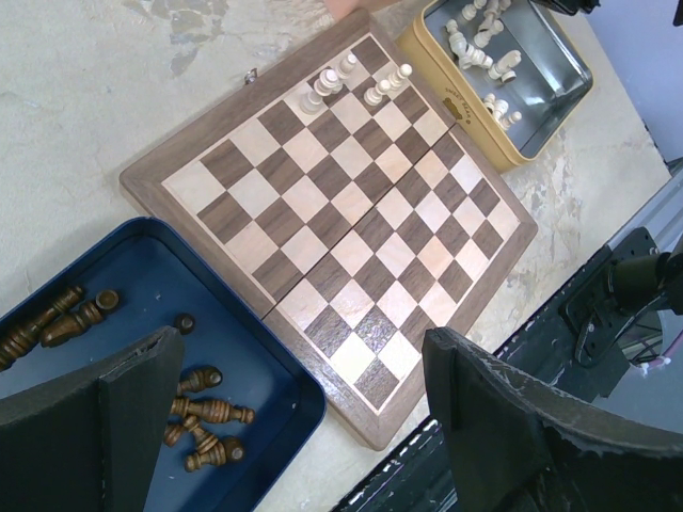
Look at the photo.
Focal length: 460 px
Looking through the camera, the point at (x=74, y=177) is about 323 mm away.
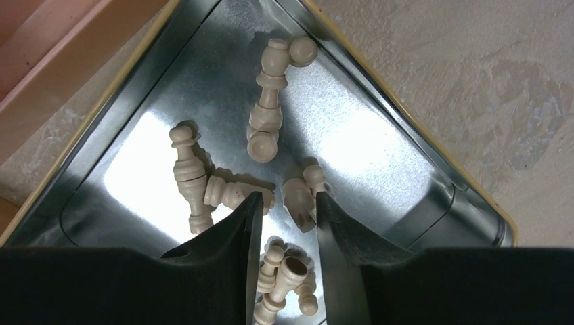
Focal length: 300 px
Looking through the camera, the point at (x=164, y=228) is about 179 mm away.
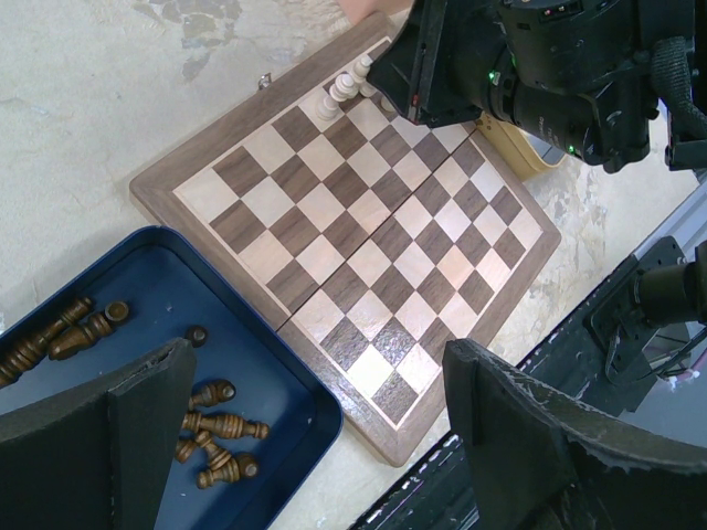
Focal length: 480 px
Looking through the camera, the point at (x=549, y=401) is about 93 mm away.
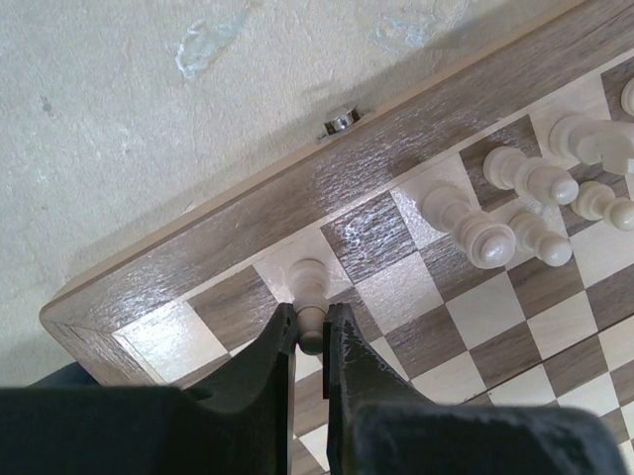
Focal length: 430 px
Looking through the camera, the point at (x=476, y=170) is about 165 mm away.
